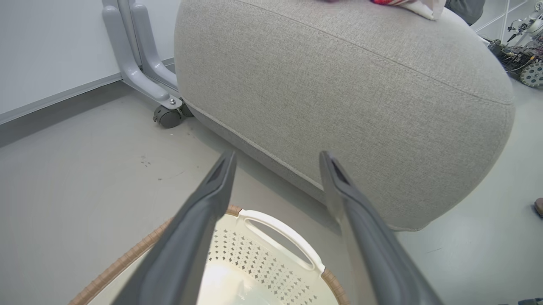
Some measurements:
### how far away is point (227, 247) from the camera in this shot
Answer in m. Answer in a sentence.
It's roughly 0.303 m from the lens.

### Q: distance between point (162, 16) and point (288, 116)? Answer in m. Tell me briefly.
Around 0.516 m.

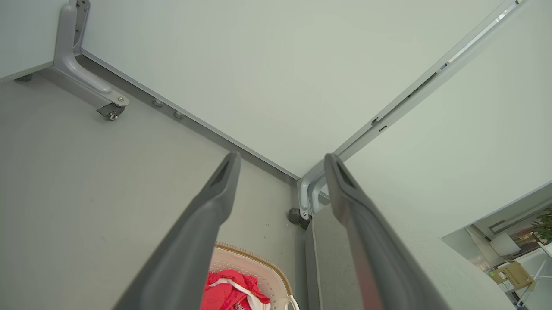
### how far away is point (217, 26) from the camera in this shot
Answer in m. Answer in a sentence.
It's roughly 0.605 m from the lens.

### Q: distance between point (228, 230) and point (286, 197)? Answer in m. Tell me briefly.
Around 0.348 m.

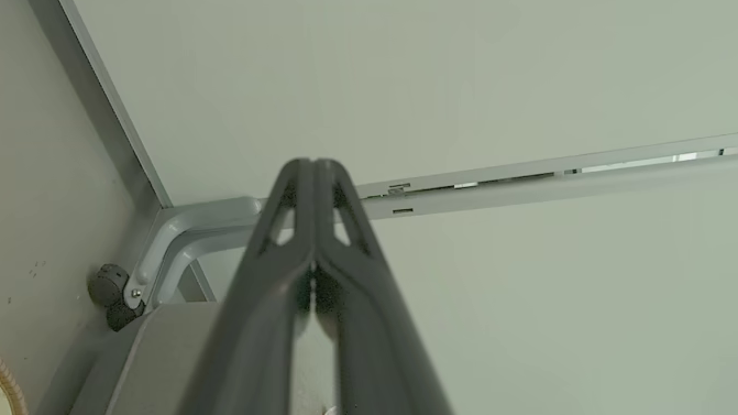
### how far away is point (70, 72) from the camera in this shot
Answer in m. Answer in a sentence.
It's roughly 0.780 m from the lens.

### Q: distance between point (259, 188) and point (70, 72)? Answer in m. Tell me briefly.
Around 0.355 m.

